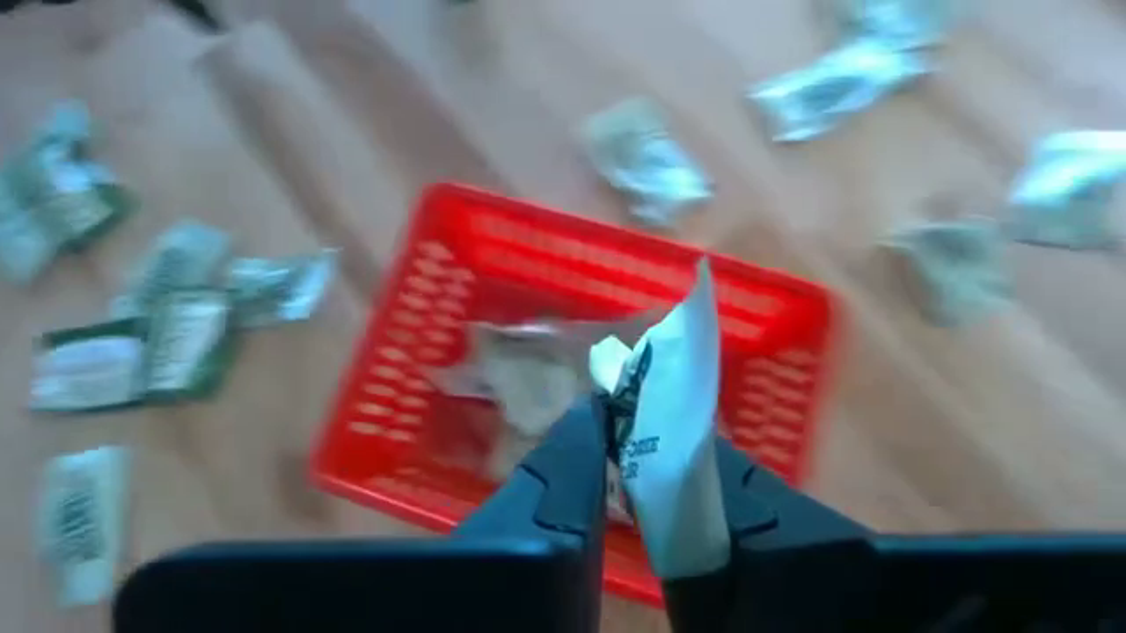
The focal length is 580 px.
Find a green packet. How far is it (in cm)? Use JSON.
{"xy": [92, 357], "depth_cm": 25.3}
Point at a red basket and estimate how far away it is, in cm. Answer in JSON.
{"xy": [505, 262], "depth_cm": 24.4}
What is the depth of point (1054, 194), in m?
0.253
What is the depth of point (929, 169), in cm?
26.3
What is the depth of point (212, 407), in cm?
25.0
